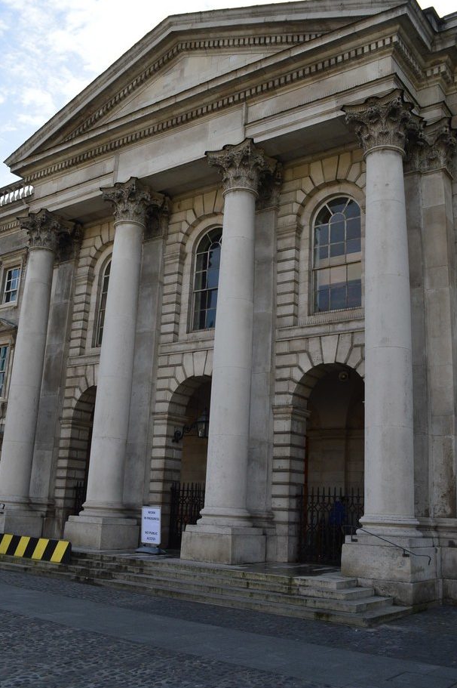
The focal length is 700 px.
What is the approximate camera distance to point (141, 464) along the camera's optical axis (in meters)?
21.3

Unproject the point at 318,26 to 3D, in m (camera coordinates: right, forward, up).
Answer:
(2.45, 19.00, 8.62)

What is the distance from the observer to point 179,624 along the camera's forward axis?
1087 centimetres

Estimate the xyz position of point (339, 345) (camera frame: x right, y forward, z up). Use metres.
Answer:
(2.85, 18.12, -0.04)

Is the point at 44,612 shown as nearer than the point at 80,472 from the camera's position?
Yes

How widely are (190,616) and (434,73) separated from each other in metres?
14.2

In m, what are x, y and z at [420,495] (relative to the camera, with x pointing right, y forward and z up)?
(4.29, 15.87, -3.38)

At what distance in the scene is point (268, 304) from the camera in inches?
769

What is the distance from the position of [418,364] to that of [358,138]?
5.80m

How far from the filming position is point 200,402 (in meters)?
26.1

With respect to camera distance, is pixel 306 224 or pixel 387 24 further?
pixel 306 224

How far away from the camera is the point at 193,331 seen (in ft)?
71.2

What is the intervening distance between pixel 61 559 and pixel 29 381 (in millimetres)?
7698

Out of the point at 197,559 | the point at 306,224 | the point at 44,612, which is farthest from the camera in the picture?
the point at 306,224

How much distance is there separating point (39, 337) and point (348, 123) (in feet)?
41.9

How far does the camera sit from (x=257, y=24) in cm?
1996

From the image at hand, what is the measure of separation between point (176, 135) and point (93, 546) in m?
12.2

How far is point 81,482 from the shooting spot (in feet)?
79.0

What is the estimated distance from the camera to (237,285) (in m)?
18.6

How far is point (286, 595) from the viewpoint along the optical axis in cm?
1315

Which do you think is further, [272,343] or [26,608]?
[272,343]

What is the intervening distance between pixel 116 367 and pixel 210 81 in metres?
8.68

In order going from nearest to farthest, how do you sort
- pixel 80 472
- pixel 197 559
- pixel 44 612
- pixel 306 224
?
pixel 44 612
pixel 197 559
pixel 306 224
pixel 80 472
